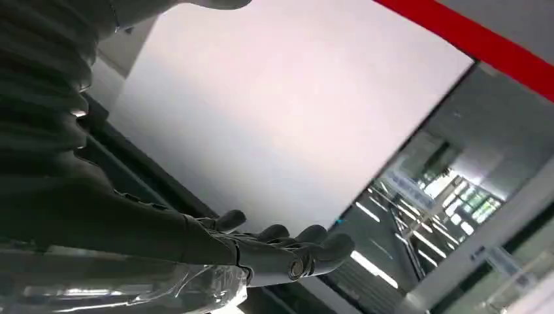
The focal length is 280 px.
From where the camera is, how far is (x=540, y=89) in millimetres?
589
